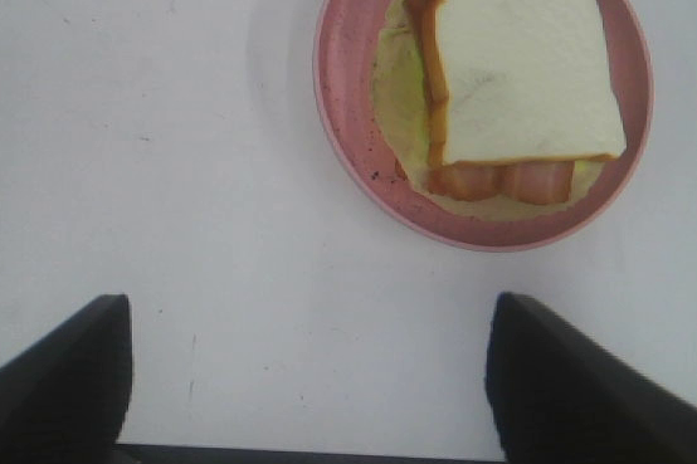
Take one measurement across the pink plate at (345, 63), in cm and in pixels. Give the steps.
True size ≈ 20.2 cm
Edges: (317, 77), (651, 77)
Apparent size = 651 − 317 = 334 px
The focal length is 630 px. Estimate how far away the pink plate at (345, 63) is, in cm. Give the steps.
Depth = focal length × true size ÷ apparent size = 630 × 20.2 ÷ 334 = 38.1 cm
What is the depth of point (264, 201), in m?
0.367
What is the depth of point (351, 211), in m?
0.374
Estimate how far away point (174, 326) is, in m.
0.348
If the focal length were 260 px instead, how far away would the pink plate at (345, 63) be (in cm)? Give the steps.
Depth = focal length × true size ÷ apparent size = 260 × 20.2 ÷ 334 = 15.7 cm
